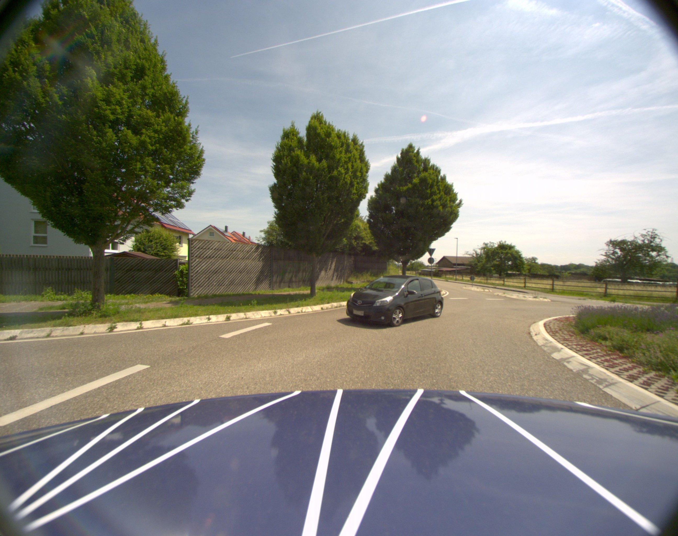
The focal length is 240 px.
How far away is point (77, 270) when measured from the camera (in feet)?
40.5

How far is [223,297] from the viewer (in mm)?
12288

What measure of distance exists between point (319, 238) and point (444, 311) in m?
6.48

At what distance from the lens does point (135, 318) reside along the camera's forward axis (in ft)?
22.8

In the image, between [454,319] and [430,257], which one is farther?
[430,257]

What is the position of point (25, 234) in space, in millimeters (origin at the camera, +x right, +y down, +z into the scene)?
(-23209, -2642, 17561)

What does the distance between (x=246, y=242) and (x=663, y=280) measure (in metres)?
62.1

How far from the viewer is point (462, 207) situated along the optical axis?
1795cm

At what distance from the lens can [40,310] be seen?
9081 mm

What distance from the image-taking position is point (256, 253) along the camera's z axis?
1449cm

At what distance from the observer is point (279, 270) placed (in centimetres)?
1603

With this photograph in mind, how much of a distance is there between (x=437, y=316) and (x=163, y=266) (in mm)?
14774

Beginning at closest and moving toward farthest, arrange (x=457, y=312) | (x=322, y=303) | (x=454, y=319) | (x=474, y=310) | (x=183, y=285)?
(x=454, y=319) < (x=322, y=303) < (x=457, y=312) < (x=474, y=310) < (x=183, y=285)

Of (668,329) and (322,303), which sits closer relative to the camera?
(668,329)

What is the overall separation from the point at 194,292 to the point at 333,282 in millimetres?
11858

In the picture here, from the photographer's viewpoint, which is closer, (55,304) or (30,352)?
(30,352)

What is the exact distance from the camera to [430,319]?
875cm

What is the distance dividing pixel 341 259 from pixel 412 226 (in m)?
10.3

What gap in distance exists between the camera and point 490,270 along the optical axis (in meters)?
46.8

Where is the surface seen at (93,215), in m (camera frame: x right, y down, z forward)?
(-6.31, -1.42, 6.08)

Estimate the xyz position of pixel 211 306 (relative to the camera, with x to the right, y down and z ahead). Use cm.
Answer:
(-536, 148, 990)

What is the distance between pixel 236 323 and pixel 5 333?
4.72 meters

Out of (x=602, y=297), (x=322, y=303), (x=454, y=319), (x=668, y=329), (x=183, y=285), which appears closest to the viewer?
(x=668, y=329)
